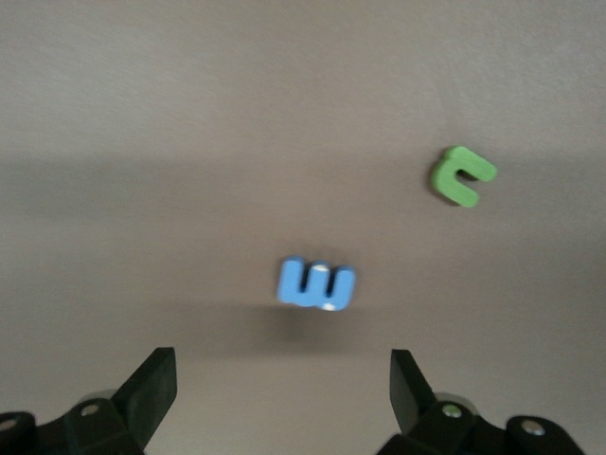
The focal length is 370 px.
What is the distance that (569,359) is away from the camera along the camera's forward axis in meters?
0.203

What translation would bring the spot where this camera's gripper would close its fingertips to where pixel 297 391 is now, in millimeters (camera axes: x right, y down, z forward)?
(6, 31, 49)

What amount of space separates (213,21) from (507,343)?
222mm

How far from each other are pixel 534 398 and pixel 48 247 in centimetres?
28.4

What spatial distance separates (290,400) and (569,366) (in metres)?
0.160

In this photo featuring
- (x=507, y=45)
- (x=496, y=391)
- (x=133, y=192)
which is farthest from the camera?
(x=496, y=391)

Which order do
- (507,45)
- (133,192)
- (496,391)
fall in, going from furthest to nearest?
1. (496,391)
2. (133,192)
3. (507,45)

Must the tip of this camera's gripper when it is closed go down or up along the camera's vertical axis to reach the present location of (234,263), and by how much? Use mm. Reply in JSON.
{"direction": "up", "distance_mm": 45}

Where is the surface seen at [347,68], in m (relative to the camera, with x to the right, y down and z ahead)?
(0.019, -0.075, 0.167)

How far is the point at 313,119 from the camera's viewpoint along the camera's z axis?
0.570 ft

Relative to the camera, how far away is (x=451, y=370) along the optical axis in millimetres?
207

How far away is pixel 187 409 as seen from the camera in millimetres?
218

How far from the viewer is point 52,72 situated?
17.1 cm

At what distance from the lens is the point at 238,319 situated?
0.663ft

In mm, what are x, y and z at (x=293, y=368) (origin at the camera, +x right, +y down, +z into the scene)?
(-7, 78, 209)

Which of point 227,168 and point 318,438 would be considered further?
point 318,438

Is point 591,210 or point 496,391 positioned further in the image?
point 496,391

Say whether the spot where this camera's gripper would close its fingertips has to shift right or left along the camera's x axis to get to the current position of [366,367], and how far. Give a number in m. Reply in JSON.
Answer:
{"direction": "right", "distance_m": 0.045}

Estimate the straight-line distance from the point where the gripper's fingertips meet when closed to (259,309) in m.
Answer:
0.044

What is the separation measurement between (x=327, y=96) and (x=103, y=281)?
15.2 centimetres

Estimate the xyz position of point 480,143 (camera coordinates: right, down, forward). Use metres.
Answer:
(0.083, -0.042, 0.174)

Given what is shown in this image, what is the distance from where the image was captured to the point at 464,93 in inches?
6.64

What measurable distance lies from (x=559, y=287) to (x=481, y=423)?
0.407ft

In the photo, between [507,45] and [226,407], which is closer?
[507,45]

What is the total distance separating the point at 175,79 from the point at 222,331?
0.132 meters

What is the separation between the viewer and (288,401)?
0.215 m

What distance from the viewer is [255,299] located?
199 millimetres
